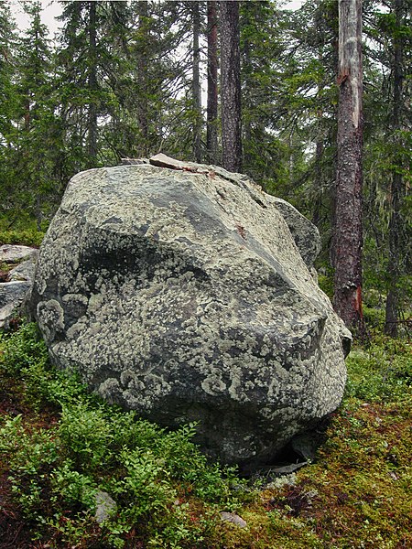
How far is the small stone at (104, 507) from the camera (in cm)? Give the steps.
Endpoints: (102, 491), (101, 524)
True span ≈ 22.1 cm
Span in the image = √((102 − 101)² + (524 − 491)²) = 33 px
Focal length ≈ 470 px
Depth = focal length × true span / span in the image = 470 × 22.1 / 33 = 314.8 cm
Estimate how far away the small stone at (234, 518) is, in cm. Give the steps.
Endpoints: (220, 514), (246, 524)
True span ≈ 21.6 cm
Span in the image = √((246 − 220)² + (524 − 514)²) = 28 px
Depth = focal length × true span / span in the image = 470 × 21.6 / 28 = 362.6 cm
